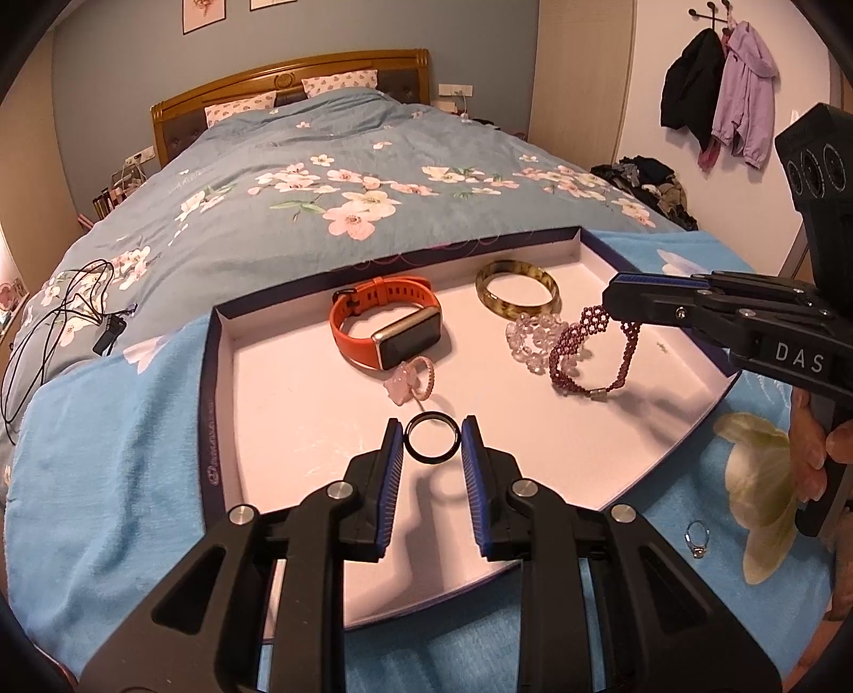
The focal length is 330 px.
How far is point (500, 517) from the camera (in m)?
0.072
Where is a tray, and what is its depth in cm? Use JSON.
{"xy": [286, 412], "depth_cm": 15.9}
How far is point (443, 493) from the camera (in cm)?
13.4
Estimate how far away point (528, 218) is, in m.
0.493
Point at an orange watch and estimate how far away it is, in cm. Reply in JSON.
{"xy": [392, 345], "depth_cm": 17.0}
